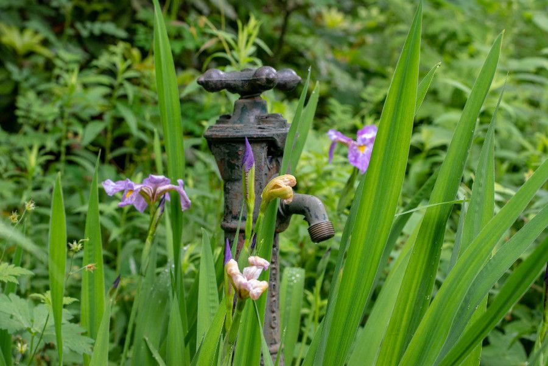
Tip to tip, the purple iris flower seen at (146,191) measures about 4.1 in.
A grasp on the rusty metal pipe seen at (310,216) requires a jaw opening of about 1.1 in.
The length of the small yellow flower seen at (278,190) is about 1.8 in.
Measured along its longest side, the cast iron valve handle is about 5.2 in.
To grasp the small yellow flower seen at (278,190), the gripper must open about 1.1 in.
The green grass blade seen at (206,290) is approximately 0.9 in in width.
